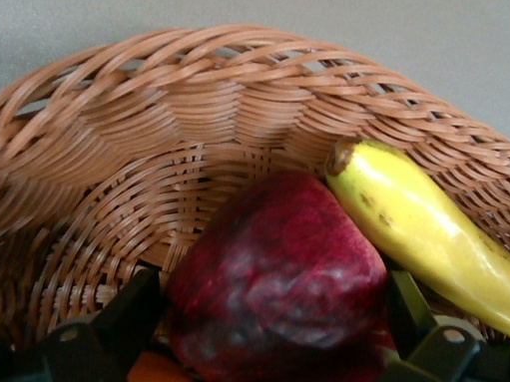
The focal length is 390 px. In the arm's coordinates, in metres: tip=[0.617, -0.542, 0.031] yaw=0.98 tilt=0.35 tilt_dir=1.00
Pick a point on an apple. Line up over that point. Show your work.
Apple: at (276, 273)
Where the gripper would land: (274, 293)
Error right in the picture: about -0.010 m
Error up in the picture: about 0.026 m
Picture right, in the arm's axes = (cos(yaw), sin(yaw)) = (cos(0.98), sin(0.98)) = (0.557, 0.830)
Picture up, in the arm's axes = (-sin(yaw), cos(yaw)) = (-0.830, 0.557)
Move = error right * picture right + error up * picture up = -0.010 * (0.557, 0.830) + 0.026 * (-0.830, 0.557) = (-0.027, 0.006) m
New position = tip + move = (0.617, -0.542) + (-0.027, 0.006) = (0.590, -0.536) m
Length of the move = sqrt((-0.027)^2 + 0.006^2) = 0.028 m
Lined up before the move (within 0.02 m)? 0.028 >= 0.02, so no
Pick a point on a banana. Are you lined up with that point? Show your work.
Banana: at (425, 243)
Where the gripper would land: (274, 293)
Error right in the picture: about 0.050 m
Error up in the picture: about 0.025 m
Picture right, in the arm's axes = (cos(yaw), sin(yaw)) = (cos(0.98), sin(0.98)) = (0.557, 0.830)
Picture up, in the arm's axes = (-sin(yaw), cos(yaw)) = (-0.830, 0.557)
Move = error right * picture right + error up * picture up = 0.050 * (0.557, 0.830) + 0.025 * (-0.830, 0.557) = (0.007, 0.055) m
New position = tip + move = (0.617, -0.542) + (0.007, 0.055) = (0.624, -0.487) m
Length of the move = sqrt(0.007^2 + 0.055^2) = 0.055 m
Lined up (within 0.02 m)? 0.055 >= 0.02, so no
